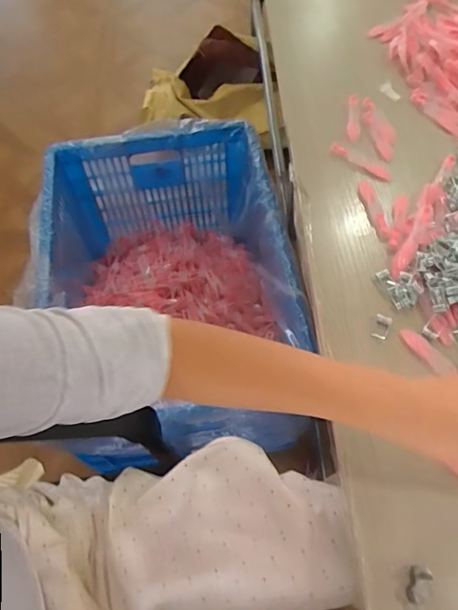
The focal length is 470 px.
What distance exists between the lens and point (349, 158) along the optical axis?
21.61 inches

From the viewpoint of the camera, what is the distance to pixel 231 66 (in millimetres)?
1578

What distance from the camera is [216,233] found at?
1.327m

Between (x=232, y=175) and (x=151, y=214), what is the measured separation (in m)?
0.258

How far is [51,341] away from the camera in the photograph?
0.967ft

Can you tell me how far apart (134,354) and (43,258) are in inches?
26.55

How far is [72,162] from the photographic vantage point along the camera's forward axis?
112.7cm

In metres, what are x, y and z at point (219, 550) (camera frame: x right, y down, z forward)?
(-0.009, 0.212, 0.409)

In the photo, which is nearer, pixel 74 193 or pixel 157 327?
pixel 157 327

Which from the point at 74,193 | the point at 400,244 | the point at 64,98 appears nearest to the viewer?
the point at 400,244

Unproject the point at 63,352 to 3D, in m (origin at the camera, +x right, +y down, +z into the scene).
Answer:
(-0.104, 0.030, 0.298)

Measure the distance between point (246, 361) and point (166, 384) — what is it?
6.6 cm

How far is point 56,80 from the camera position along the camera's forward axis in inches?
65.65

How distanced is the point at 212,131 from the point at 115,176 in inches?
10.82

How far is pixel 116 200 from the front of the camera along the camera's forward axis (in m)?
1.263

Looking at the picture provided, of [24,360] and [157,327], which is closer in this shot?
[24,360]

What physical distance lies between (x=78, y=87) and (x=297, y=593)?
5.787 feet

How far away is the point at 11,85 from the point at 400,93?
1500mm

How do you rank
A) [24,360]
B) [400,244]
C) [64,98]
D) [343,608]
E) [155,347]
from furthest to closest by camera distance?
1. [64,98]
2. [400,244]
3. [343,608]
4. [155,347]
5. [24,360]

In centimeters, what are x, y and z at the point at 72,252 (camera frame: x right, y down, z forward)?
(-39.8, -13.4, 120.5)

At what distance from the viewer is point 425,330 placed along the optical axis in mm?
433

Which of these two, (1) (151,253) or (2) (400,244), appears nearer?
(2) (400,244)

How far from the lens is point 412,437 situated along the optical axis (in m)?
0.313
